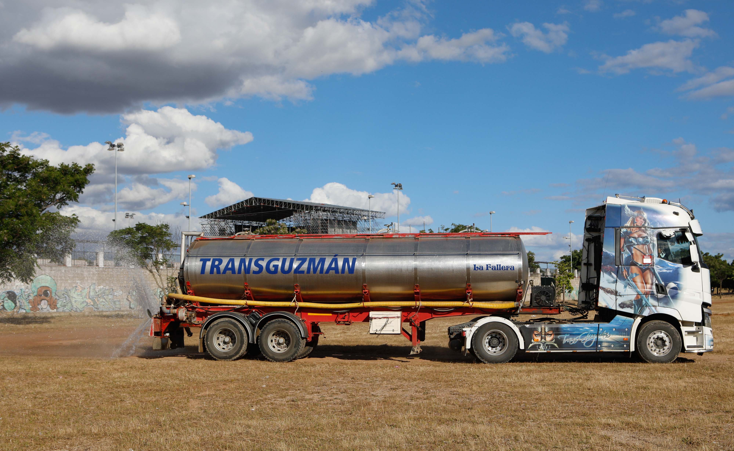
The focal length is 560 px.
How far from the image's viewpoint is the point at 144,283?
139 feet

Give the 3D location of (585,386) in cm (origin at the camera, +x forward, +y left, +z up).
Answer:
(1137, -442, -327)

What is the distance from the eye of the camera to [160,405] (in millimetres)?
9922

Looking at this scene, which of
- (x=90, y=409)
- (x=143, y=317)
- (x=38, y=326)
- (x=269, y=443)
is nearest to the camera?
(x=269, y=443)

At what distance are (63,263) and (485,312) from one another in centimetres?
3284

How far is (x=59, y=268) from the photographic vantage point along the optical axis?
37.9m

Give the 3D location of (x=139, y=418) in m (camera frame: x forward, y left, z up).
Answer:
(8.83, 3.58, -3.04)

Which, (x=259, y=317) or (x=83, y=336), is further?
(x=83, y=336)

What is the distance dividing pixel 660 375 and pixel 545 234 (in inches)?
180

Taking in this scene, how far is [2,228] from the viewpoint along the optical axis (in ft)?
80.6

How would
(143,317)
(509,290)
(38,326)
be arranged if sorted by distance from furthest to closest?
(143,317)
(38,326)
(509,290)

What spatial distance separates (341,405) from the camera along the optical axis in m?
9.98

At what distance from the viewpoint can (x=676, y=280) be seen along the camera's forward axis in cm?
1434

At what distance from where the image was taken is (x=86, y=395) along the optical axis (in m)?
10.8

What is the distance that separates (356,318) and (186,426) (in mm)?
7794

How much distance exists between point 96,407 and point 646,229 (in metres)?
13.3

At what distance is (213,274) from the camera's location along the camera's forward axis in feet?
52.3

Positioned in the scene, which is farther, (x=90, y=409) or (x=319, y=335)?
(x=319, y=335)

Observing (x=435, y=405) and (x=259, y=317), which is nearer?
(x=435, y=405)

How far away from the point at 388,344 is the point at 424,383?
315 inches

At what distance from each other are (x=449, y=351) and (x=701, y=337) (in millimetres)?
7164

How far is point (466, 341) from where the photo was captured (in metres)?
14.9

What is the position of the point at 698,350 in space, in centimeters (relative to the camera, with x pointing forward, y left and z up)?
(1436, -848, -321)
